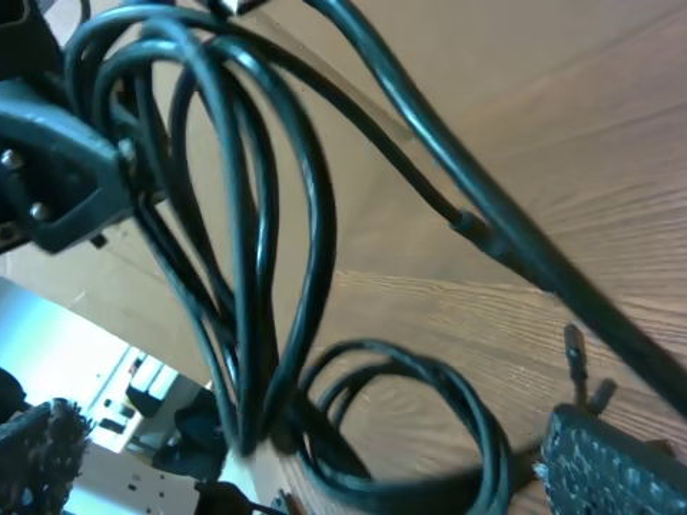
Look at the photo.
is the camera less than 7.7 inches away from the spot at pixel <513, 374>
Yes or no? No.
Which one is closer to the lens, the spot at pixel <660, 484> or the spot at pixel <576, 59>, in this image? The spot at pixel <660, 484>.
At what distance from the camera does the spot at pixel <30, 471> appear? Approximately 2.8 inches.
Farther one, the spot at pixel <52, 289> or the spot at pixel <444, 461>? The spot at pixel <52, 289>.
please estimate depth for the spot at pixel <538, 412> Approximately 15.5 inches.
